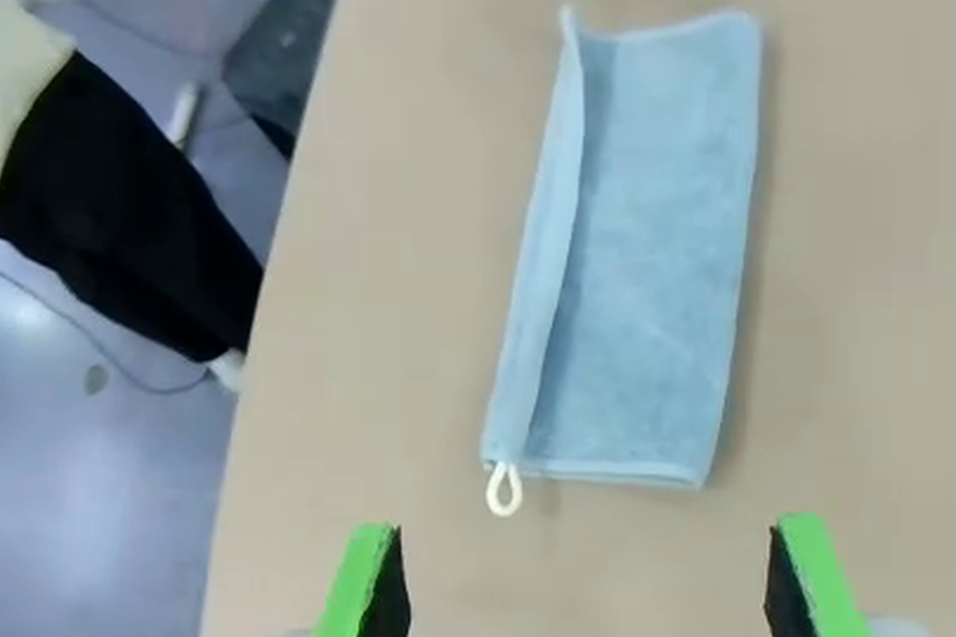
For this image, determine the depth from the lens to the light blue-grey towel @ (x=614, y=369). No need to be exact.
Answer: ~54 cm
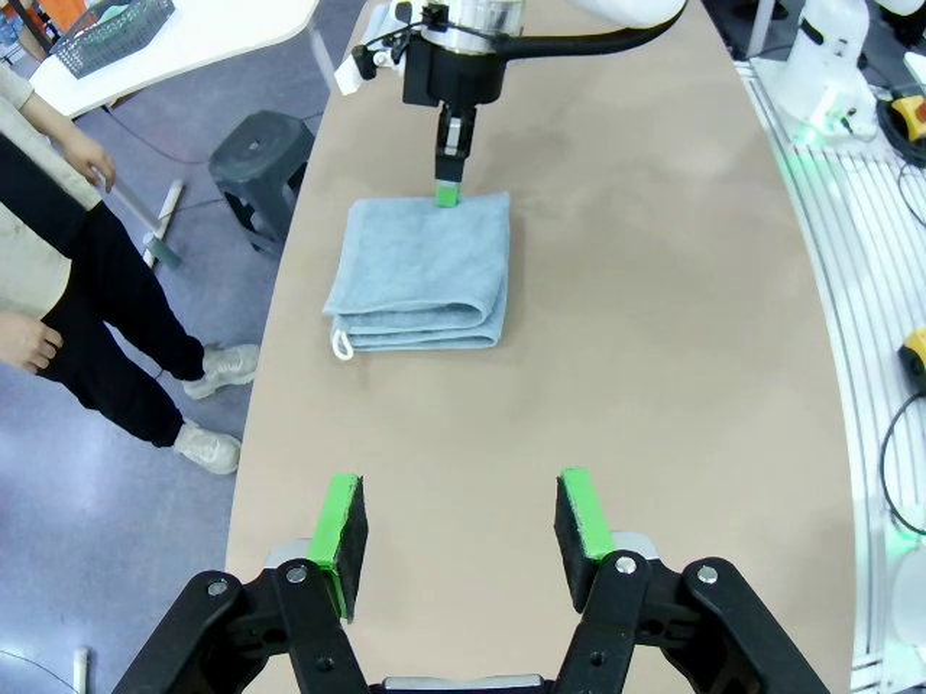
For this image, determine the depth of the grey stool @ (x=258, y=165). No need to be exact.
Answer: ~131 cm
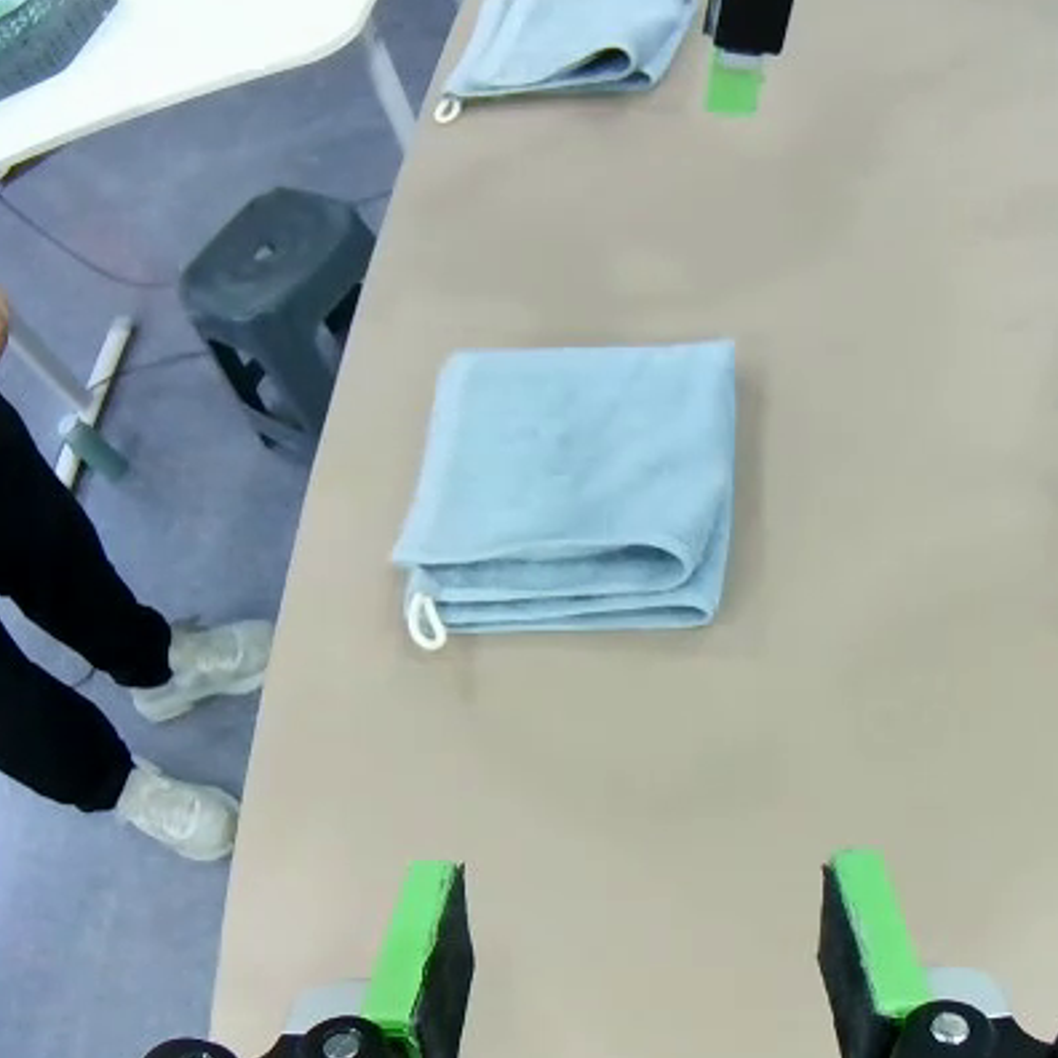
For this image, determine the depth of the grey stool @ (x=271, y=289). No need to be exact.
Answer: ~131 cm
